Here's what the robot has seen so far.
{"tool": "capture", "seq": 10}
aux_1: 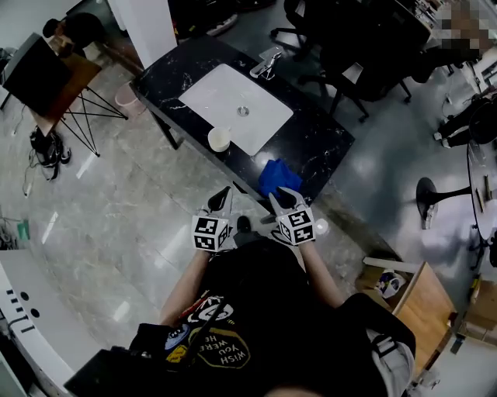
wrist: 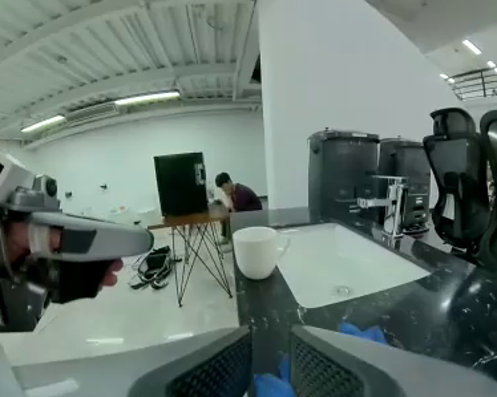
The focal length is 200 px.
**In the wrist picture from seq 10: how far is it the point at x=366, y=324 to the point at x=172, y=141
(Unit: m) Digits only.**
4.69

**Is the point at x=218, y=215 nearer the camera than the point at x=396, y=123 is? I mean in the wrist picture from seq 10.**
Yes

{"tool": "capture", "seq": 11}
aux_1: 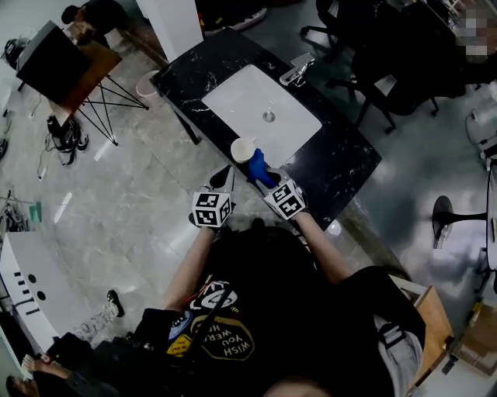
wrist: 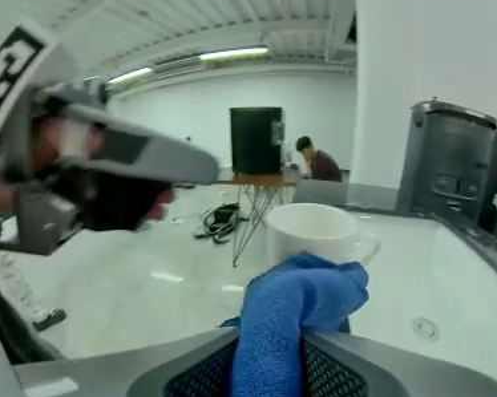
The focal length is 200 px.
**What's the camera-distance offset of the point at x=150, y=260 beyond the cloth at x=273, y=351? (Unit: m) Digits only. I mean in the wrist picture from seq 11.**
1.82

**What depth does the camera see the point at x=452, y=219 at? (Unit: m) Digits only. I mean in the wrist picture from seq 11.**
0.36

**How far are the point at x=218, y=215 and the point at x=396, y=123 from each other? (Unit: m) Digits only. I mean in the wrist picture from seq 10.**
2.28

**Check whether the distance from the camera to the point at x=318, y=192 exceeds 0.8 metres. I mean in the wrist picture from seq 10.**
Yes

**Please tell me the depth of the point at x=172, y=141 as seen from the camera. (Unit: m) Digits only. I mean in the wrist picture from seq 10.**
4.28

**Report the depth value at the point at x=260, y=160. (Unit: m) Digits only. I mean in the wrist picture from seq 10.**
4.53

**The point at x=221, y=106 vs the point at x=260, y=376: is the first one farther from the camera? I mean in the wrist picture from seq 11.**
Yes

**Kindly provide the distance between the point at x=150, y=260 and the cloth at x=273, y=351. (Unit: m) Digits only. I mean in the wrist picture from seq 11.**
2.15

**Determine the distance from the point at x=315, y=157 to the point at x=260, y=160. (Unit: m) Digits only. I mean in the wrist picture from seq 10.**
2.99

